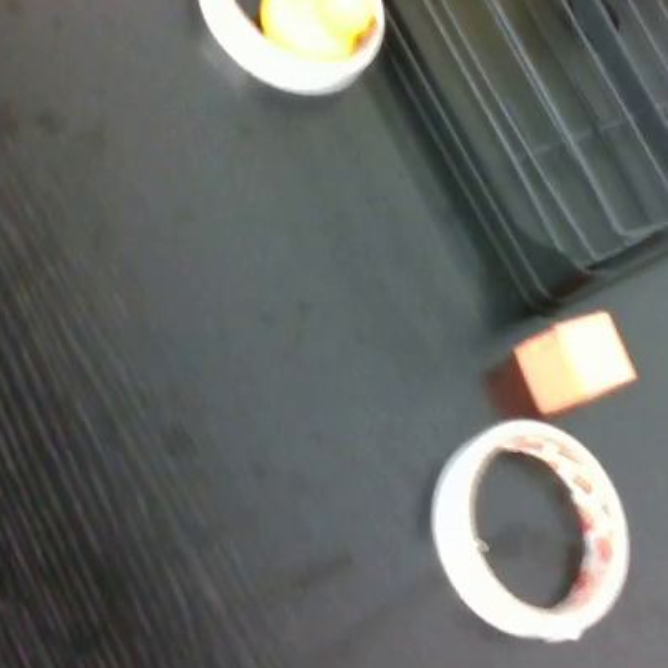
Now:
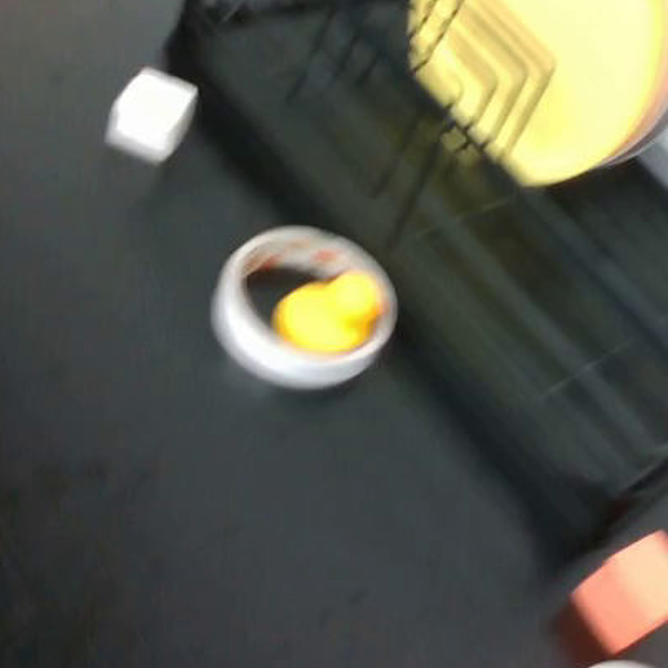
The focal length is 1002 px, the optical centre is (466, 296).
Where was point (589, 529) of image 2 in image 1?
[540, 296]
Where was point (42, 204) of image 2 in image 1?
out of view
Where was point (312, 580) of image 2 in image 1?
[256, 285]
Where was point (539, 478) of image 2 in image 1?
[502, 236]
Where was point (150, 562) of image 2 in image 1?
[91, 230]
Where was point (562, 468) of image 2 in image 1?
[528, 231]
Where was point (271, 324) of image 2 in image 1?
[254, 11]
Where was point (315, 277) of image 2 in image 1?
out of view
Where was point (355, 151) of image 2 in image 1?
out of view
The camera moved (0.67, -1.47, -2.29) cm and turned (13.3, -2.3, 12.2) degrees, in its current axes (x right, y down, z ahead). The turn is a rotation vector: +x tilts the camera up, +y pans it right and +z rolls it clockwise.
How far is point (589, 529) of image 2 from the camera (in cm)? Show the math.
In image 1: (540, 296)
Lens distortion: small
Without the rotation = (540, 296) rotated by (-13.3, 2.3, -12.2) degrees = (606, 511)
Shift in y = 511 - 529 = -18 px
Pixels from centre = 511 - 296 = 215 px
Depth = (focal length * move down - pixels from centre * move ahead) / shift = (1002 * (-1.47) - 215 * (-2.29)) / (-18) = (-1472.94 - (-492.35)) / (-18) = -980.59 / (-18) = 54.5 cm
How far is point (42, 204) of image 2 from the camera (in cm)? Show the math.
In image 1: out of view, so can't triangulate
Depth by eye ~ 53.1 cm
